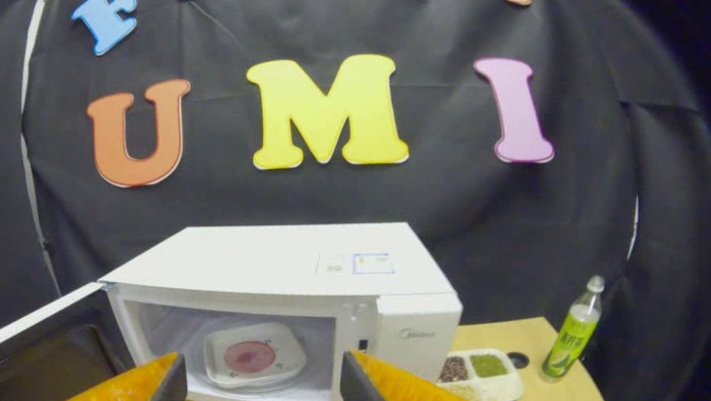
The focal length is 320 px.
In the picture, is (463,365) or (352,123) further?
(352,123)

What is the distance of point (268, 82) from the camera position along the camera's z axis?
70.9 centimetres

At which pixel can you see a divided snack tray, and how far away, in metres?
(482, 372), 0.442 metres

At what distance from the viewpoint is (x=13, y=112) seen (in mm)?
405

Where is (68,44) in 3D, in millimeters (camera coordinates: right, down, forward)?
(-866, -675, 594)

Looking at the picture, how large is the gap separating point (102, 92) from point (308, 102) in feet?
1.992

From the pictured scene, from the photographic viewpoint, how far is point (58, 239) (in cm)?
65.6

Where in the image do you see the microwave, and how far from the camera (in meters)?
[288,270], 0.351 meters

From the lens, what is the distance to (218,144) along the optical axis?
70.3 centimetres

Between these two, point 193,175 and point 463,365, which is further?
point 193,175

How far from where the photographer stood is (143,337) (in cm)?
31.0

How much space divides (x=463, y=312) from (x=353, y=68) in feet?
2.497

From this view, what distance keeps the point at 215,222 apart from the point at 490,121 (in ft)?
2.495

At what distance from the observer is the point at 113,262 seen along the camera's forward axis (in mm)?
685

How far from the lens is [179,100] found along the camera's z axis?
2.218 ft

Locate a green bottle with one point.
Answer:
(575,328)

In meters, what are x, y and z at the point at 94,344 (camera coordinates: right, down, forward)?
(-0.304, 0.199, 0.240)

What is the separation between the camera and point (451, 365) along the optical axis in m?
0.470

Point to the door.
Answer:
(15, 362)

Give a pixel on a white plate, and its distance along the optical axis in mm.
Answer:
[253,355], 431 mm

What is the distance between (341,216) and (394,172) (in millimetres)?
178
